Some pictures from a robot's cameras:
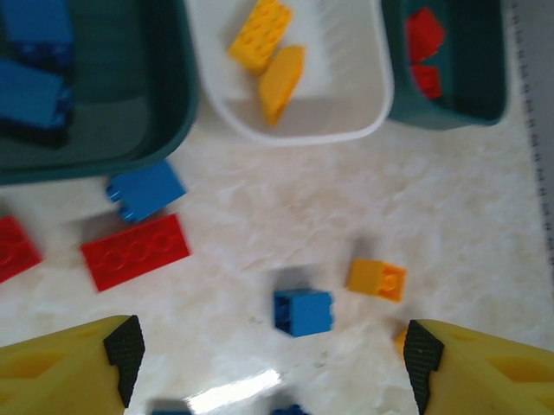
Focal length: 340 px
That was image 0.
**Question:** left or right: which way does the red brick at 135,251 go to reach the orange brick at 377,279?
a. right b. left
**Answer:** a.

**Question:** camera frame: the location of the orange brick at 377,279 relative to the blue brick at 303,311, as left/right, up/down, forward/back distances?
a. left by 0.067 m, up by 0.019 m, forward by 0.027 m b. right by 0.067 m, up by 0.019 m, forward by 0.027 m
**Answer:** b.

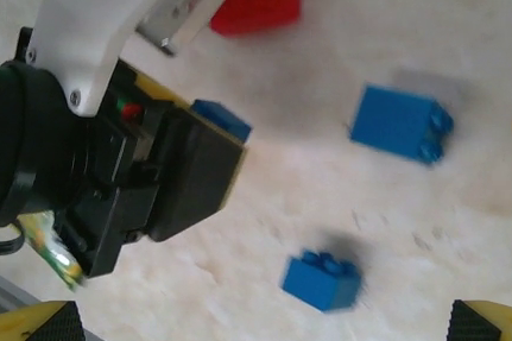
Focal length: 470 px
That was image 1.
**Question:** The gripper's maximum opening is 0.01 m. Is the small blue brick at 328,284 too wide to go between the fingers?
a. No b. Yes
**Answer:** b.

